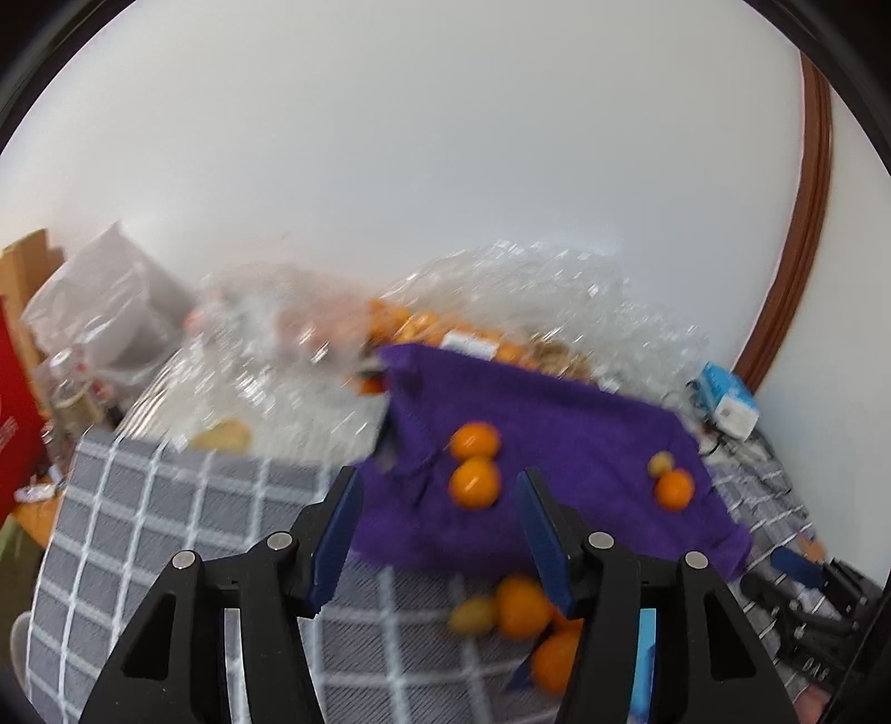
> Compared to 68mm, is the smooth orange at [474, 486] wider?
no
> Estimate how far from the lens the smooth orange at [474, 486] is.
That's 21.6cm.
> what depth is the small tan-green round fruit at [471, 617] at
The camera is 15.2cm from the small tan-green round fruit at [471, 617].
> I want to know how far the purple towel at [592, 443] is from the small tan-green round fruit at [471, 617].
Approximately 22.0cm.
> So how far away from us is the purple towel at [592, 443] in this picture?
Somewhere near 31.4cm.
